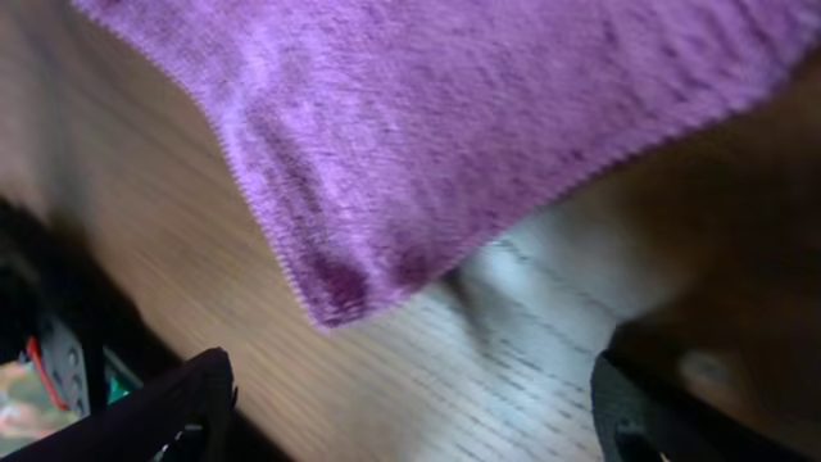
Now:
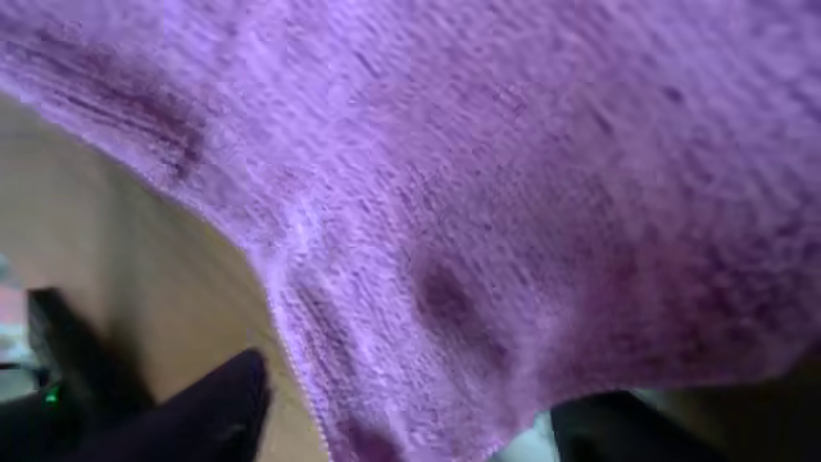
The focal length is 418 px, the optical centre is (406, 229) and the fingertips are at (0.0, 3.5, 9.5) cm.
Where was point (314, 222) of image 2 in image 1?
[274, 53]
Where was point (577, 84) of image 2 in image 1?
out of view
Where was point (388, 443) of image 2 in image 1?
[352, 272]
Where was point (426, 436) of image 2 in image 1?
[391, 258]
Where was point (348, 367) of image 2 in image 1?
[312, 204]
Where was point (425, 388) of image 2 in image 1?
[393, 212]
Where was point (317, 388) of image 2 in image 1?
[280, 225]
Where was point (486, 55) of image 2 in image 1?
out of view
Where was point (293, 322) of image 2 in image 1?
[252, 162]
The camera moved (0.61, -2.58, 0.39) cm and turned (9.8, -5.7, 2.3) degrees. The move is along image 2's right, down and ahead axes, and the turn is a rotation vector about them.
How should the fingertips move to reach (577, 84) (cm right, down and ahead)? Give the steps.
Match in image 1: out of view, so can't triangulate
Estimated depth ≈ 8.4 cm
Right of the camera = (x - centre x) × depth / focal length = (577 - 406) × 8.4 / 418 = 3.4 cm
Down from the camera = (y - centre y) × depth / focal length = (84 - 229) × 8.4 / 418 = -2.9 cm
From the fingertips = (right, down, depth) - fingertips = (3.4, -2.9, 8.4) - (0.0, 3.5, 9.5) = (3.4, -6.4, -1.1) cm
Between the fingers? no
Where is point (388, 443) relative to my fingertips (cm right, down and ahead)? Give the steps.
Match in image 1: (352, 272)
Lens distortion: small
Without the rotation = (352, 272) rotated by (-9.8, 5.7, -2.3) degrees = (396, 347)
Shift in y = 347 - 443 = -96 px
Pixels from centre = 347 - 229 = 118 px
Depth = (focal length × move down - pixels from centre × move ahead) / shift = (418 × (-2.58) - 118 × 0.39) / (-96) = (-1078.44 - 46.02) / (-96) = -1124.46 / (-96) = 11.7 cm
Right of the camera = (x - centre x) × depth / focal length = (388 - 406) × 11.7 / 418 = -0.5 cm
Down from the camera = (y - centre y) × depth / focal length = (443 - 229) × 11.7 / 418 = 6.0 cm
From the fingertips = (right, down, depth) - fingertips = (-0.5, 6.0, 11.7) - (0.0, 3.5, 9.5) = (-0.5, 2.5, 2.2) cm
Between the fingers? no
